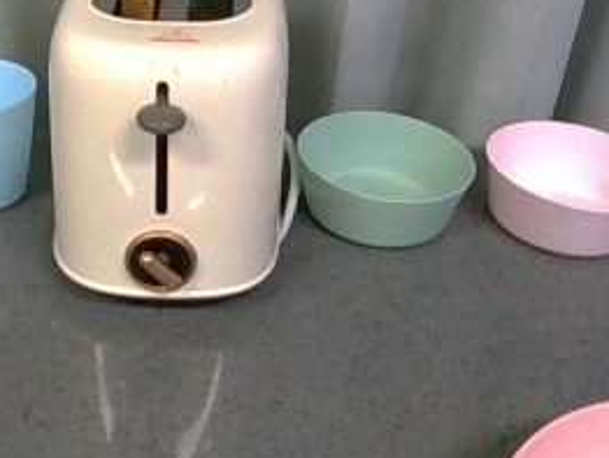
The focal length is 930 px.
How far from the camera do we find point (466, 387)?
0.525m

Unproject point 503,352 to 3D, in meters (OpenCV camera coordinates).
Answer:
(0.112, 0.070, 0.554)

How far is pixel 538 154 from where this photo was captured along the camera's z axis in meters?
0.709

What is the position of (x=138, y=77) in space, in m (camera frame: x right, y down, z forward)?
(-0.085, -0.077, 0.464)

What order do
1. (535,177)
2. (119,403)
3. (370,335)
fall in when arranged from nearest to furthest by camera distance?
(119,403) → (370,335) → (535,177)

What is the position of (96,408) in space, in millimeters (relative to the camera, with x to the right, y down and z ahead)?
(-108, 93, 477)

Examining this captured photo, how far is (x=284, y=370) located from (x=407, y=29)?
317mm

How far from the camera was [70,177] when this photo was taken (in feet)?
1.652

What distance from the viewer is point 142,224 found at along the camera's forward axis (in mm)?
504

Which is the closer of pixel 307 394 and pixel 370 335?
pixel 307 394

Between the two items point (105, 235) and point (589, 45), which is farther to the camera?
point (589, 45)

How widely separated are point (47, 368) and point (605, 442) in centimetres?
28.3

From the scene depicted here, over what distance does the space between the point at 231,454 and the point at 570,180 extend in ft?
1.193

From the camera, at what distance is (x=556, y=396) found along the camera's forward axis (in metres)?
0.529

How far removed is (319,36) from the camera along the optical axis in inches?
28.00

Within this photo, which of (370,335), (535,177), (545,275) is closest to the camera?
(370,335)

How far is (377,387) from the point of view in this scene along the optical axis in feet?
1.694

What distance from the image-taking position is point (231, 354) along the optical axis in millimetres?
525

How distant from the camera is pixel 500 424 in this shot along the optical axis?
1.655 feet

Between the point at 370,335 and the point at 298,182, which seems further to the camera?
the point at 298,182

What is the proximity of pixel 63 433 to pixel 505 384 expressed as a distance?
0.241 meters

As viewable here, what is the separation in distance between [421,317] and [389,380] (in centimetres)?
6.2

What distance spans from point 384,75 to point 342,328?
253mm
